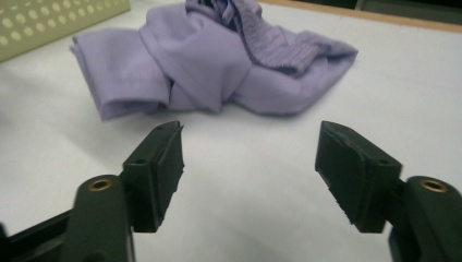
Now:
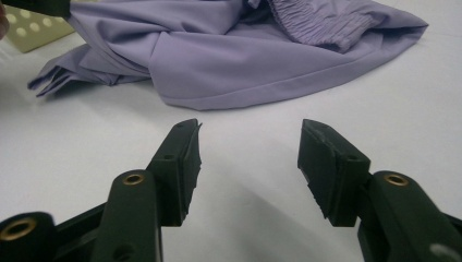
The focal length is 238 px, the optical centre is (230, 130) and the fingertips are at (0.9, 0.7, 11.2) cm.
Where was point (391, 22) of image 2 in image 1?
[333, 50]
